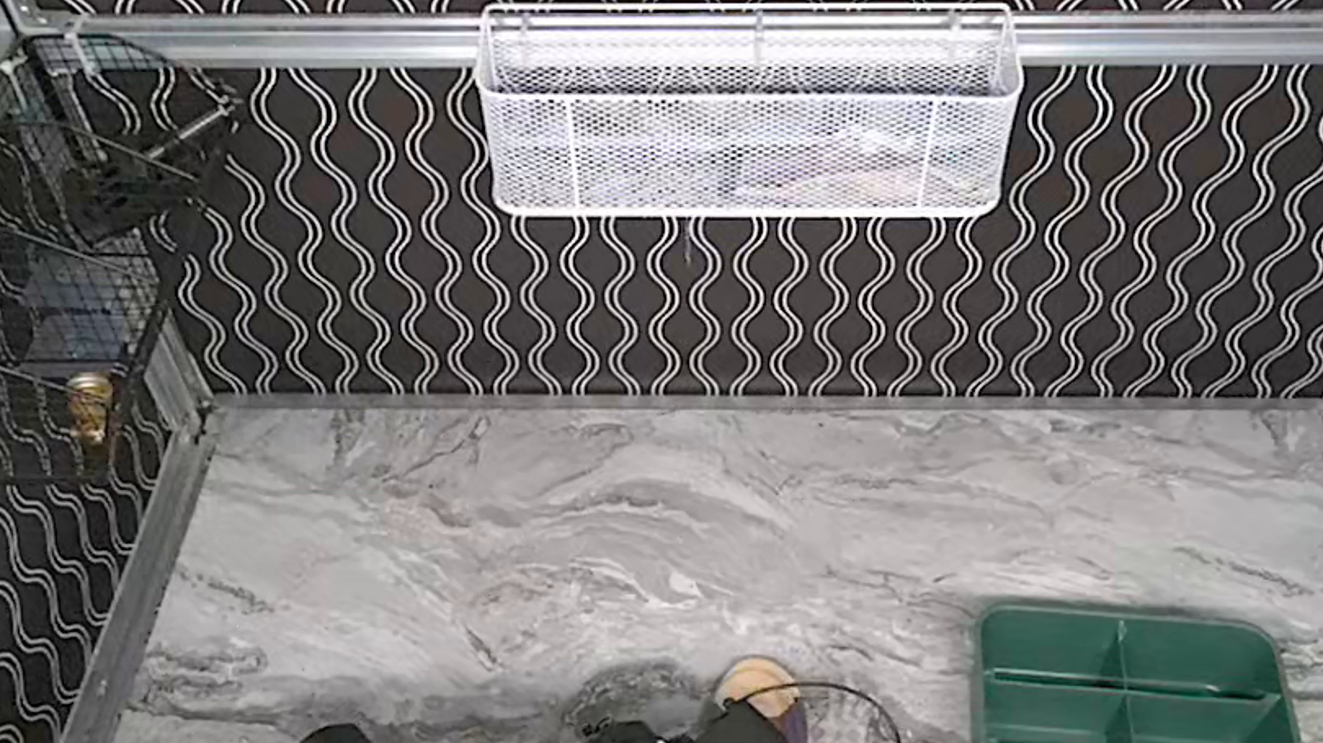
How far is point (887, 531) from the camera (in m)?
1.135
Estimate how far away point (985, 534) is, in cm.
113.3
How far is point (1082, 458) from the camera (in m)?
1.189
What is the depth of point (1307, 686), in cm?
103.1
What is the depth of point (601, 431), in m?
1.206
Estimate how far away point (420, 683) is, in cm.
102.8
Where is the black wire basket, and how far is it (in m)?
(8, 327), 0.948 m
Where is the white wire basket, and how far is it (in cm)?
(574, 106), 87.2 cm
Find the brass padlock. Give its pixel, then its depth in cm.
(90, 395), 83.4 cm
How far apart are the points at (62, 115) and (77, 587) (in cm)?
39.6
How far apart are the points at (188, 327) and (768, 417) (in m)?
0.580
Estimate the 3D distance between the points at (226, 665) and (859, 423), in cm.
62.8
